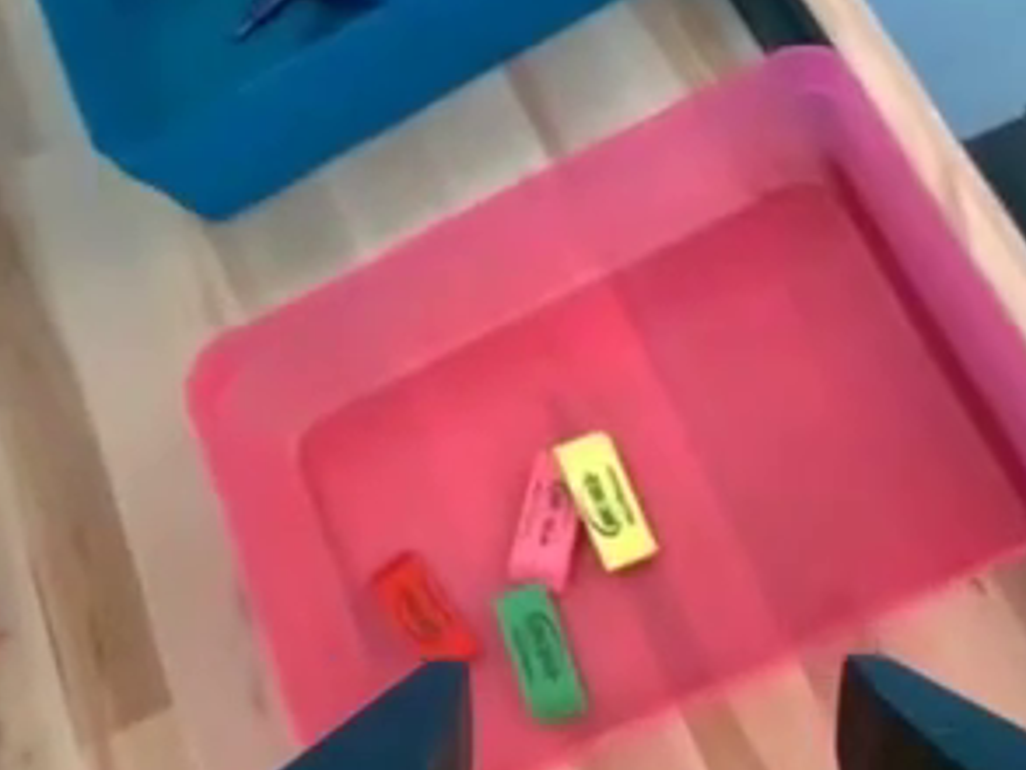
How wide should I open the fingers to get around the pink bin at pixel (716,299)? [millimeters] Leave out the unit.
258

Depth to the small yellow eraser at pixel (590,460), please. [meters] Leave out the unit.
0.412

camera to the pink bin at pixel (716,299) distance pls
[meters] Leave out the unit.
0.434

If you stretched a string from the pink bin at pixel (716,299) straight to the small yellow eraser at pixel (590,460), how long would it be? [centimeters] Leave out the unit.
8.2

